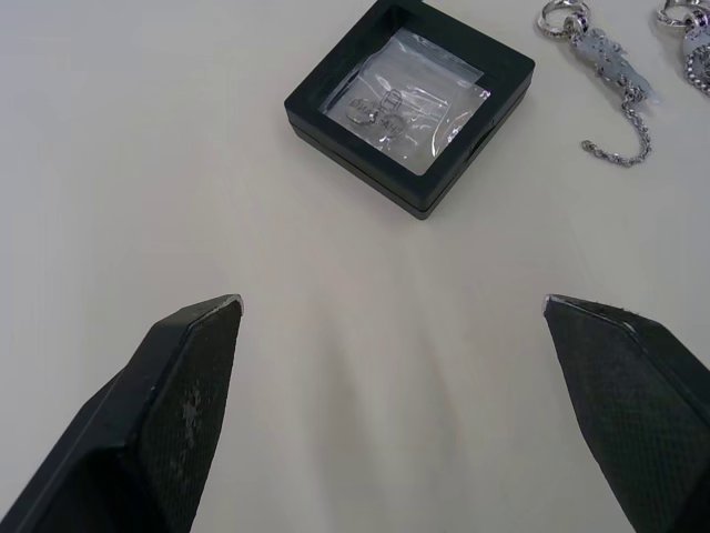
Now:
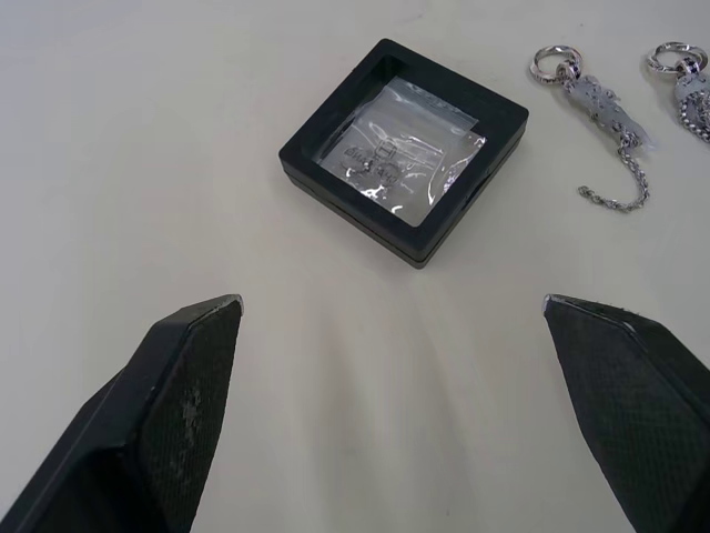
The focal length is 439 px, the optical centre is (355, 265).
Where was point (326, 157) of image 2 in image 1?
[332, 108]
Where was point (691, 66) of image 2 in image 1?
[700, 18]
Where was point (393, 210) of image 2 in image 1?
[398, 159]
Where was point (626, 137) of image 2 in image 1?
[631, 91]
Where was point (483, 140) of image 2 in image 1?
[487, 93]
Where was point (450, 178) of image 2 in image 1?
[455, 130]
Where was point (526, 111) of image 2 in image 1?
[532, 62]
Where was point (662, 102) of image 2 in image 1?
[669, 56]
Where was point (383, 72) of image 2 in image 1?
[390, 22]
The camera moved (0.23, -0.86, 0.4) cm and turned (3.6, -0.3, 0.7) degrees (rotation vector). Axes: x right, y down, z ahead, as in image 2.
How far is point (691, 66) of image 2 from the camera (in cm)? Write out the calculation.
Same point in image 1: (700, 18)
Lens distortion: small
Corrected for the turn = (700, 18) rotated by (-3.6, 0.3, -0.7) degrees = (690, 48)
Parallax in y = 48 - 66 = -18 px
Pixels from centre = 48 - 265 = -217 px
Depth = (focal length * move down - pixels from centre * move ahead) / parallax = (439 * (-0.86) - (-217) * 0.4) / (-18) = (-377.54 - (-86.8)) / (-18) = -290.74 / (-18) = 16.2 cm
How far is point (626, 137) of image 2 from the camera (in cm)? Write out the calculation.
Same point in image 1: (631, 91)
Lens distortion: small
Corrected for the turn = (631, 91) rotated by (-3.6, 0.3, -0.7) degrees = (626, 118)
Parallax in y = 118 - 137 = -19 px
Pixels from centre = 118 - 265 = -147 px
Depth = (focal length * move down - pixels from centre * move ahead) / parallax = (439 * (-0.86) - (-147) * 0.4) / (-19) = (-377.54 - (-58.8)) / (-19) = -318.74 / (-19) = 16.8 cm
